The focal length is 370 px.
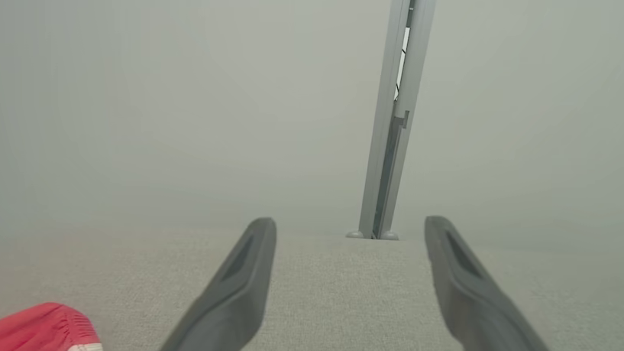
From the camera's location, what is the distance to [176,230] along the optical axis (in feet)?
1.563

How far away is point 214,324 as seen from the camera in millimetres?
71

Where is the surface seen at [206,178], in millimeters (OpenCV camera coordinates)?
(-197, 7, 737)

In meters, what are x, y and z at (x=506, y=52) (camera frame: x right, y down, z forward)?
(0.348, -0.222, 0.647)

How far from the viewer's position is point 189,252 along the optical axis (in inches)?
16.44

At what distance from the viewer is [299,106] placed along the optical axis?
687mm

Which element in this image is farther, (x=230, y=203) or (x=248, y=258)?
(x=230, y=203)

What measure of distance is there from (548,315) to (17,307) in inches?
18.50

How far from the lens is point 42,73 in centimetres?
68.1

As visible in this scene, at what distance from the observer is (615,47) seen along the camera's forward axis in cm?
62.9

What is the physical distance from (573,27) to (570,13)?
0.083 ft

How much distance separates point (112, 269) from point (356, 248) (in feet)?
0.844

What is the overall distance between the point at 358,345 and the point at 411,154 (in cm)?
49.8

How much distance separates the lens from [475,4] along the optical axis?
0.628 metres

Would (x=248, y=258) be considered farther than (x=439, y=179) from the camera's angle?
No

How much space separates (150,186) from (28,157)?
0.712ft

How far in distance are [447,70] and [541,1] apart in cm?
19.4

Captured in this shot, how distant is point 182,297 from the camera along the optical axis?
33.5 centimetres

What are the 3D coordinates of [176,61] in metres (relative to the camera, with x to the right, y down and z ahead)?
(-0.226, -0.190, 0.670)

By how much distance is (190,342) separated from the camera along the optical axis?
67 millimetres

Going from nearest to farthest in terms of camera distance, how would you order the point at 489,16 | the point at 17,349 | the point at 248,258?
the point at 248,258 → the point at 17,349 → the point at 489,16

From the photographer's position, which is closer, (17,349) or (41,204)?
(17,349)

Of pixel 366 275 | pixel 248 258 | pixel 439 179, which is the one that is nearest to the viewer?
pixel 248 258
